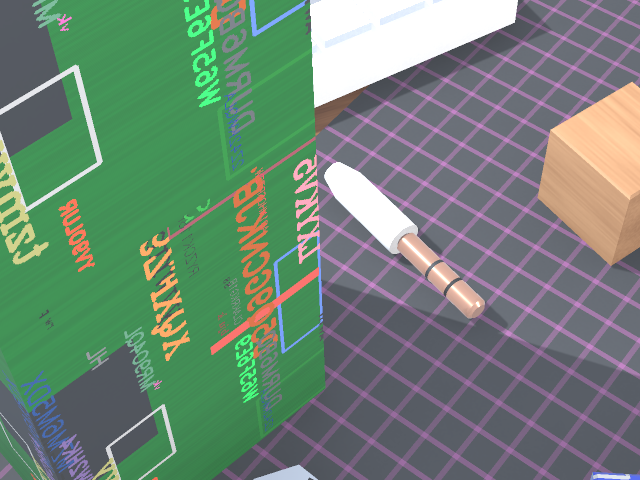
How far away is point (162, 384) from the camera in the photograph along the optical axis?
0.247 metres

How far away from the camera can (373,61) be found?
1.188 feet

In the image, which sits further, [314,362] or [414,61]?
[414,61]

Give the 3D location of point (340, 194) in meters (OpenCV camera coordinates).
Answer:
(0.006, -0.013, 0.336)

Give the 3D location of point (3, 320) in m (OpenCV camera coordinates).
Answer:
(-0.052, 0.013, 0.198)

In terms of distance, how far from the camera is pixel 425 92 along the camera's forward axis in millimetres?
369

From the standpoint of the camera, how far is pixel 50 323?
0.208 m

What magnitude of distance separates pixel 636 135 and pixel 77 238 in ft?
0.566

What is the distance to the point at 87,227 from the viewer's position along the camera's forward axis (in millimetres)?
199

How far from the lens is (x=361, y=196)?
0.332 metres

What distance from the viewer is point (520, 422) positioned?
0.300 m

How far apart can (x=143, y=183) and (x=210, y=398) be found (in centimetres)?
7.8

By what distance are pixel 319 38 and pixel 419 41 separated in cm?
3.1

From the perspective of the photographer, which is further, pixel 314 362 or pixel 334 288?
pixel 334 288

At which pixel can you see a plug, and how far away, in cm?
(399,235), 32.6 cm

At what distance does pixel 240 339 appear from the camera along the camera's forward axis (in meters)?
0.259

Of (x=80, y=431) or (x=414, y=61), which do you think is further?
(x=414, y=61)

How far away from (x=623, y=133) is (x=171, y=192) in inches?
6.00
